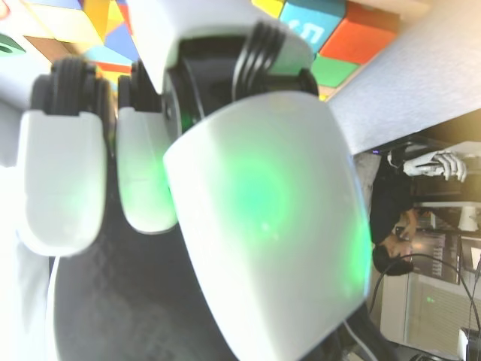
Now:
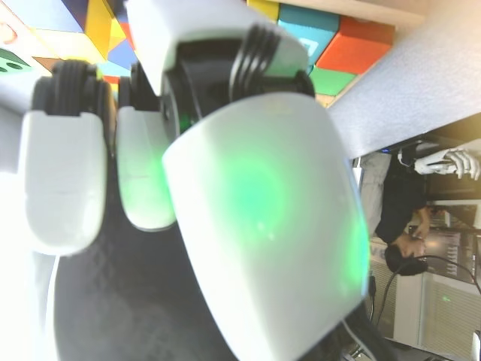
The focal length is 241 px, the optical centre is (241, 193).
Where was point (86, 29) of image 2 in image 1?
[84, 6]
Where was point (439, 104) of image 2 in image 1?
[433, 102]
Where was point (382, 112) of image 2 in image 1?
[378, 109]
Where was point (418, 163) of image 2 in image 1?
[407, 165]
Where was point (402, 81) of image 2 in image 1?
[399, 77]
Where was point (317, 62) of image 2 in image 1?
[321, 49]
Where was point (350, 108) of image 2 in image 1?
[346, 104]
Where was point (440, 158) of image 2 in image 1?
[428, 160]
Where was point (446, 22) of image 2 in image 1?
[446, 17]
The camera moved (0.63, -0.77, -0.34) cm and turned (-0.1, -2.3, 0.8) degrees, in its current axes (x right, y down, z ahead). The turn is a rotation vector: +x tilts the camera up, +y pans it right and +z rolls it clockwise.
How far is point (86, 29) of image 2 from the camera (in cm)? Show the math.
Match in image 1: (84, 6)
Lens distortion: too large to triangulate
Estimated depth ≈ 12.3 cm
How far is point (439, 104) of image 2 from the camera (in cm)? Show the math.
Match in image 1: (433, 102)
Lens distortion: too large to triangulate
Estimated depth ≈ 24.7 cm
